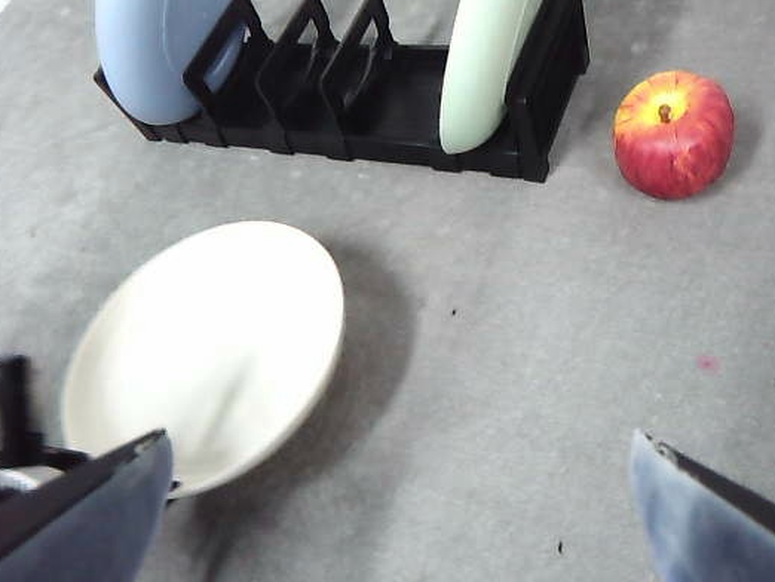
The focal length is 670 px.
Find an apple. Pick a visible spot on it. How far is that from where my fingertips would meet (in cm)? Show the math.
Where the fingertips would meet: at (416, 447), depth ≈ 13.4 cm
Apple: at (674, 123), depth ≈ 39.3 cm
Ahead = object depth - fingertip depth = 39.3 - 13.4 = 25.9 cm
Right of the fingertips ≈ 15.1 cm
Down from the fingertips ≈ -14.0 cm
Distance = √(ahead² + right² + down²) = √(25.9² + 15.1² + (-14.0)²) = 33.1 cm
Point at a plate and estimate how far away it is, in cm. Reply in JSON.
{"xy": [213, 349], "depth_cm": 47.0}
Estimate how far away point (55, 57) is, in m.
0.782
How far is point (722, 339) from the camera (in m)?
0.385
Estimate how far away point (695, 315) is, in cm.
39.6
